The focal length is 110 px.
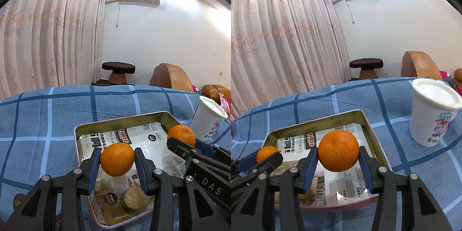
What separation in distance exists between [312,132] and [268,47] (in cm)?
125.8

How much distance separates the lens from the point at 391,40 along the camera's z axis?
165.0 centimetres

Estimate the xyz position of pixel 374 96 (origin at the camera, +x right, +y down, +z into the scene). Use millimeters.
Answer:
(64, -42, 239)

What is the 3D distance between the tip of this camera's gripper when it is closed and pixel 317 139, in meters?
0.093

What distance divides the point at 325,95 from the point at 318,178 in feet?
0.631

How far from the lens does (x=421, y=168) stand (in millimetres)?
125

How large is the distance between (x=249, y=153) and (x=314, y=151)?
0.263m

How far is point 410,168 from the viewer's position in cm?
13.1

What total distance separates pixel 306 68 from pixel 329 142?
1.465 metres

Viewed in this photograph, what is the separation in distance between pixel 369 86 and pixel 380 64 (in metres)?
1.724

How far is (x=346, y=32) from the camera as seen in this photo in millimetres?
1853

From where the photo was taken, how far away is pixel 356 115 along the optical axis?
205 millimetres

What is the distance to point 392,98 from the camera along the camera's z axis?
0.232 meters

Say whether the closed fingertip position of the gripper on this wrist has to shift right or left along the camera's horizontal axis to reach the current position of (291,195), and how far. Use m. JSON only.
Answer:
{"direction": "left", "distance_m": 0.022}

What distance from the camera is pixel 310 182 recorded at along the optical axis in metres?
0.073

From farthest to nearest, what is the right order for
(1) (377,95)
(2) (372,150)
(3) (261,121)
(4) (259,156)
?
(3) (261,121), (1) (377,95), (2) (372,150), (4) (259,156)

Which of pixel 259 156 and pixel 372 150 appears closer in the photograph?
pixel 259 156

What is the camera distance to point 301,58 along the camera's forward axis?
119.4 cm

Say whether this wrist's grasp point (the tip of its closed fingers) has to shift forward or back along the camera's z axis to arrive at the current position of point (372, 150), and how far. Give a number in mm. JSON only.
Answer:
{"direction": "forward", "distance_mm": 44}

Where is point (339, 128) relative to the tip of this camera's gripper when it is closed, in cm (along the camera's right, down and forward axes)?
(-0.5, -1.9, 8.8)

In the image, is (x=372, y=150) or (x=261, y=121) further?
(x=261, y=121)

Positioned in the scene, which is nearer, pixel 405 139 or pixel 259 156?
pixel 259 156

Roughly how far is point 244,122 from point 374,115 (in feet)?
1.452

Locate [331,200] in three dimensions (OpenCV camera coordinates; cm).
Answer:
(-1.8, 11.4, 11.4)

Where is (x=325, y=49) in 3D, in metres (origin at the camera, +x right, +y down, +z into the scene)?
(-0.346, -1.166, 1.652)

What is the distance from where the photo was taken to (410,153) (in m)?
0.154

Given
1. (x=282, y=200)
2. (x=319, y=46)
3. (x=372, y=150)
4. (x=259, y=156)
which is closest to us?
(x=282, y=200)
